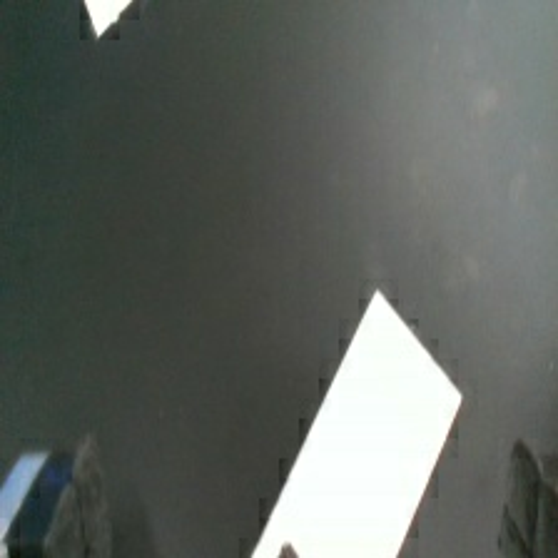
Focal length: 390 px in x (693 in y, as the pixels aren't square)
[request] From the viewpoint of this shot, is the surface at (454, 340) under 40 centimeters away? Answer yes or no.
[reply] Yes.
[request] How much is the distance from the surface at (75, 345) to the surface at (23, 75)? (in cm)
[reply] 11.0 centimeters.
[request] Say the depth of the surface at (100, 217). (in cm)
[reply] 21.2 centimeters.
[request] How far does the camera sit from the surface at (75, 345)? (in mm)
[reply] 198 millimeters.
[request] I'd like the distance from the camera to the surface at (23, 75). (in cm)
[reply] 23.9 centimeters.
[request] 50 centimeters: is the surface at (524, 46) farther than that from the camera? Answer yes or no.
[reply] No.
